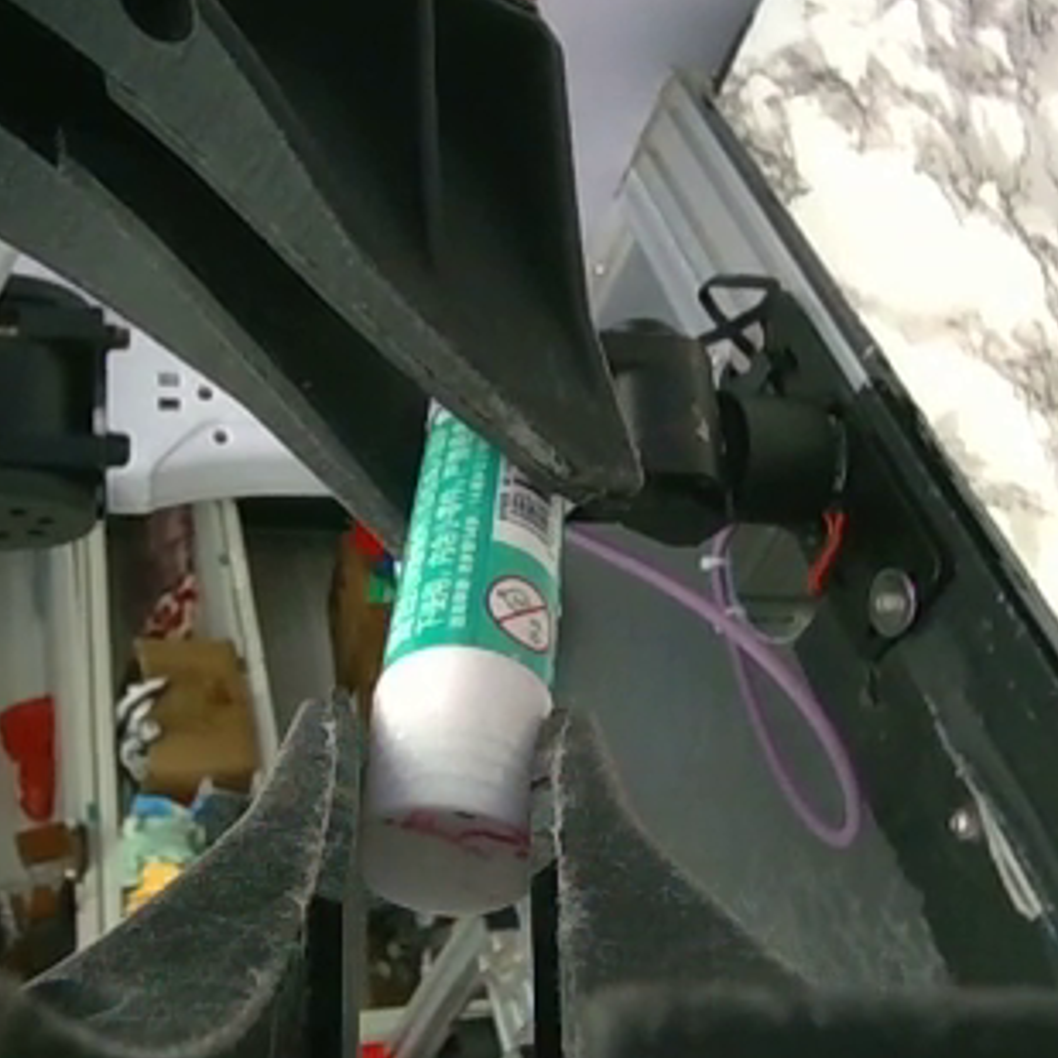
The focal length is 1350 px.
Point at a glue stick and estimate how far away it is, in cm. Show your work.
Position in the image: (463, 689)
Opposite edges: (389, 656), (549, 676)
Span in pixels = √((549 − 389)² + (676 − 656)²) = 161 px
Actual span ≈ 1.8 cm
Depth = focal length × actual span ÷ span in pixels = 1350 × 1.8 ÷ 161 = 15.1 cm
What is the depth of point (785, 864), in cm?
67.6
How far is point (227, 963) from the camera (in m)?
0.08
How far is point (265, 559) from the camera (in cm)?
308.7
